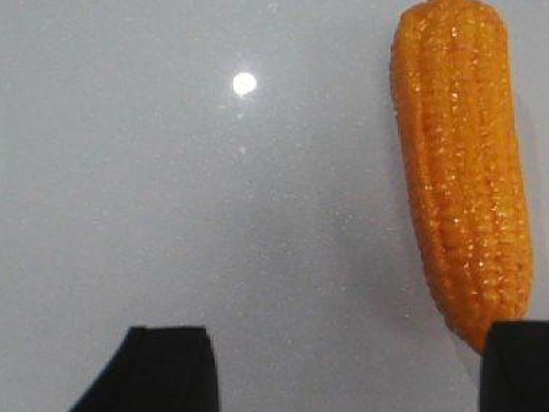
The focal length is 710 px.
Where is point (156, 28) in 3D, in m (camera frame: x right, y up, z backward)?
(-0.055, 0.083, -0.335)

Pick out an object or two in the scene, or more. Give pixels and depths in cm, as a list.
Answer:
- corn (464, 164): 24.2 cm

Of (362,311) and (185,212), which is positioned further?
(185,212)

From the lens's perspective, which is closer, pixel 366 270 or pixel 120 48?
pixel 366 270

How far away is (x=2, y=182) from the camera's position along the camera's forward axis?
1.052 feet

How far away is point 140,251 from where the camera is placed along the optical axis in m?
0.298

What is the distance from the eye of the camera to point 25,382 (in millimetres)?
288

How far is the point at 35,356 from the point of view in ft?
0.954

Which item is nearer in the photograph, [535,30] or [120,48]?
[535,30]

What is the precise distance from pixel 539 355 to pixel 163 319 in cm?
20.4

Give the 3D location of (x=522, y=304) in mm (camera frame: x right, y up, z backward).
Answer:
(83, -33, -234)

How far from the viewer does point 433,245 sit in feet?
0.791

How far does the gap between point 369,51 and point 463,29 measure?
2.39 inches

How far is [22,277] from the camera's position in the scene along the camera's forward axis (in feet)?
0.995

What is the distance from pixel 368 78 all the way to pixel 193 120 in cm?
7.9

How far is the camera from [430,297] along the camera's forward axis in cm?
26.9

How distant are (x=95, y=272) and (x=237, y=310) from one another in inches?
2.43

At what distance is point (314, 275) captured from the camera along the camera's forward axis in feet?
0.919
